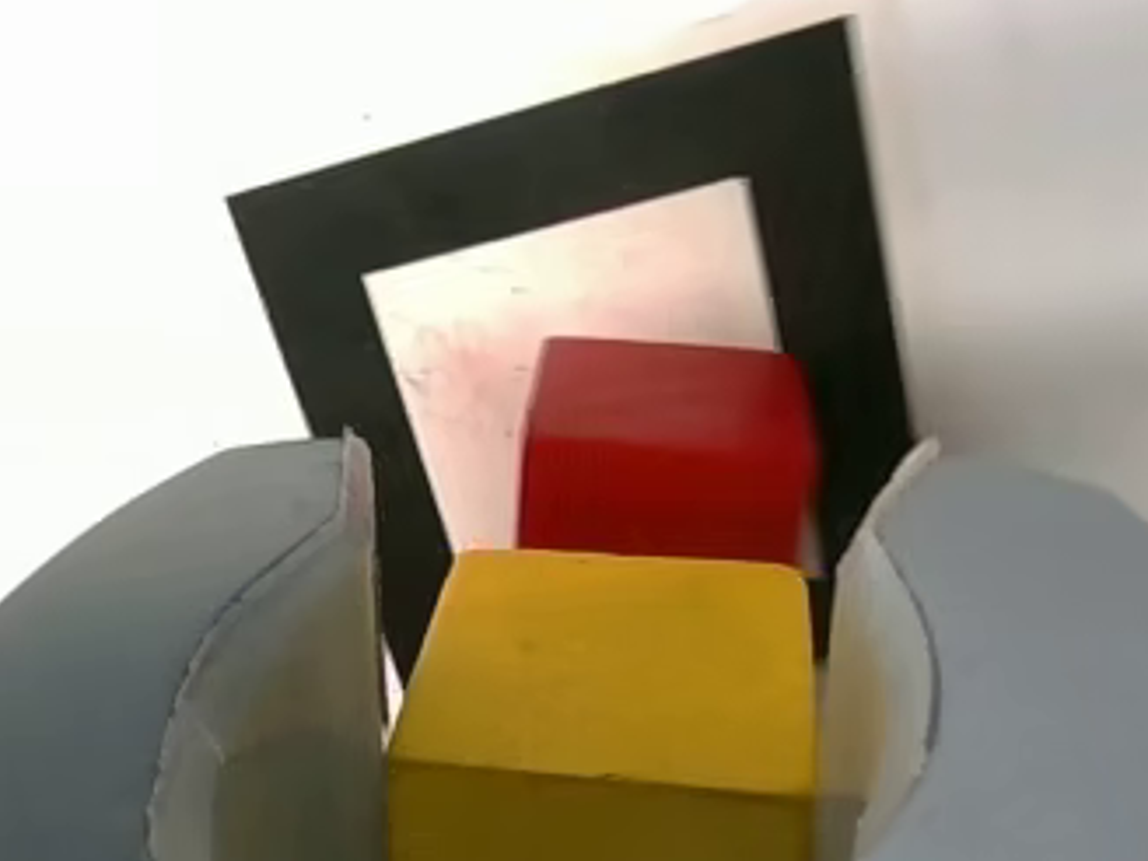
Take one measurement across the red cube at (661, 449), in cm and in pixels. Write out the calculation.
True size ≈ 3.9 cm
Edge pixels: (522, 441), (816, 460)
Size in the image = √((816 - 522)² + (460 - 441)²) = 295 px
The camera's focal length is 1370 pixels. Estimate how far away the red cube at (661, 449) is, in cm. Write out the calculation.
Distance = focal length × true size / size in the image = 1370 × 3.9 / 295 = 18.1 cm
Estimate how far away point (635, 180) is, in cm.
20.6
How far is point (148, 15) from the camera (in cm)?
20.9
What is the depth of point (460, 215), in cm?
21.4
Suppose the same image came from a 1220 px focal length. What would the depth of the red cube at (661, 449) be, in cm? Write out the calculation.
Distance = focal length × true size / size in the image = 1220 × 3.9 / 295 = 16.1 cm
